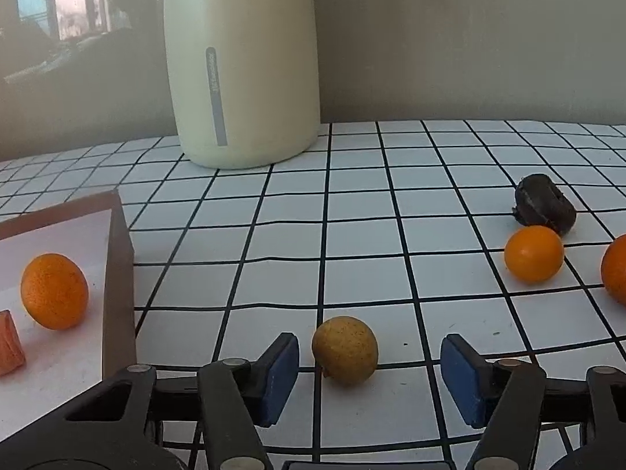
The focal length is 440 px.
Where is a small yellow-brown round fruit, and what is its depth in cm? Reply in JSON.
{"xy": [346, 349], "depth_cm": 16.1}
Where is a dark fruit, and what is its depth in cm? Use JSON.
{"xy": [542, 203], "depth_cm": 24.4}
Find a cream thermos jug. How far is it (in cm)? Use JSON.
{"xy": [240, 14], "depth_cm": 28.2}
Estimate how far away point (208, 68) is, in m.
0.29
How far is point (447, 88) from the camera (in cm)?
45.6
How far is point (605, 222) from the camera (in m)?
0.27
